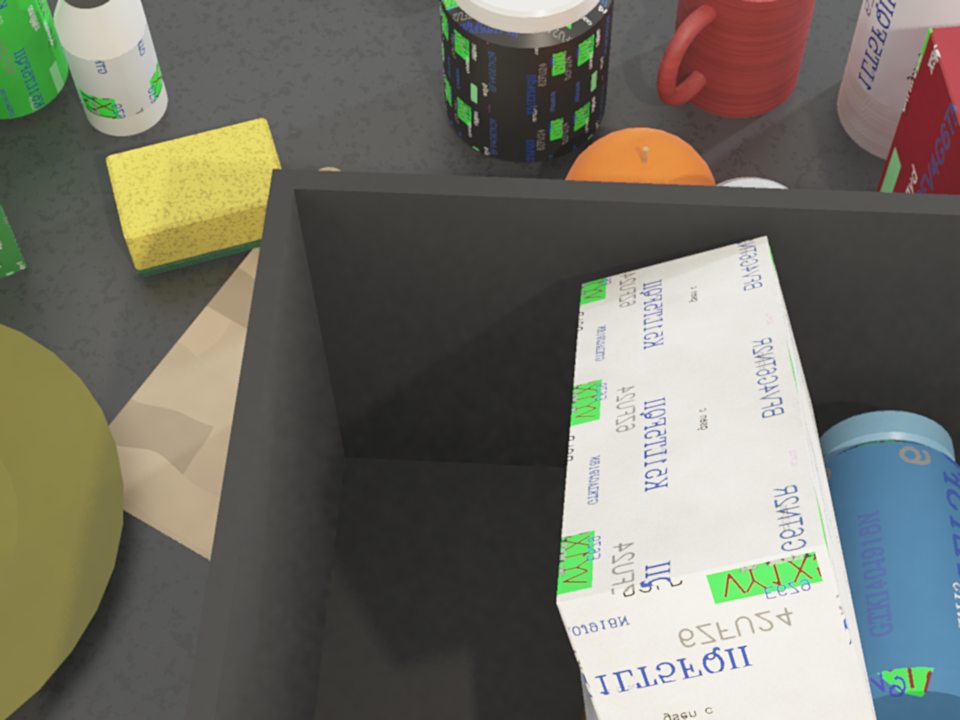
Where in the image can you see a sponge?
(194, 196)

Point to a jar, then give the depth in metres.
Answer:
(900, 556), 0.609 metres

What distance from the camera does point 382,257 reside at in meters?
0.636

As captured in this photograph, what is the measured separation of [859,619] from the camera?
600 millimetres

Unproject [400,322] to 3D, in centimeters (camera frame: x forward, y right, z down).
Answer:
(67.7, -3.3, -1.6)

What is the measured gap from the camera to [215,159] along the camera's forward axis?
83.8 cm

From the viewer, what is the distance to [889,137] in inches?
33.99

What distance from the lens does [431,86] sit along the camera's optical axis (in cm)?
91.0

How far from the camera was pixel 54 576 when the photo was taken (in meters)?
0.748

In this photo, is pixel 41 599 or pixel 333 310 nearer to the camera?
pixel 333 310

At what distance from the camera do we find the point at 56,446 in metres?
0.783

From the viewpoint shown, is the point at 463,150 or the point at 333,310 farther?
the point at 463,150

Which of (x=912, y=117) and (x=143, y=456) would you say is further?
(x=143, y=456)

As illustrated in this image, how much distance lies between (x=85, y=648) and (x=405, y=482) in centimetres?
16.7

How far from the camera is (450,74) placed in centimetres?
85.0

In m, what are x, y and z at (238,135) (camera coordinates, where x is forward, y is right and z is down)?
(0.846, -0.127, -0.118)

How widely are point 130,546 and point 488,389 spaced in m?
0.192

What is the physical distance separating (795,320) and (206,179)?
33.1 cm

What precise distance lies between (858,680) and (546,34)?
1.473 ft
